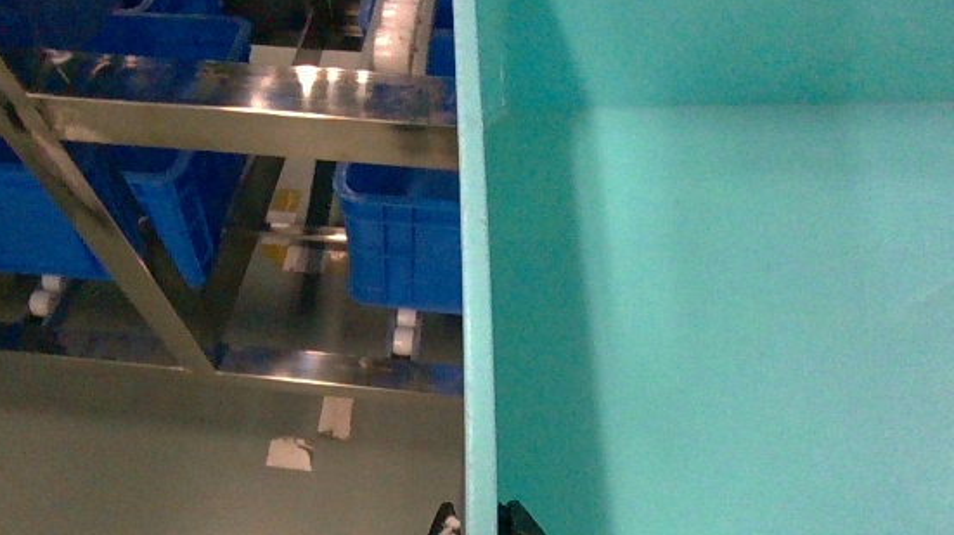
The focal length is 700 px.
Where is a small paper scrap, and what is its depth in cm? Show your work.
Position in the image: (290, 454)
Endpoints: (269, 451), (311, 455)
Size in the image = sqrt((311 - 269)^2 + (455 - 451)^2) = 42 px
Actual size ≈ 7.0 cm
Distance from the camera = focal length * actual size / size in the image = 700 * 7.0 / 42 = 116.7 cm
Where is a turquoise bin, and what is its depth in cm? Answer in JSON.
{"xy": [709, 122], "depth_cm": 22.6}
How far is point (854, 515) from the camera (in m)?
0.185
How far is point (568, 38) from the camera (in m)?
0.208
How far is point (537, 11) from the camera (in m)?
0.199
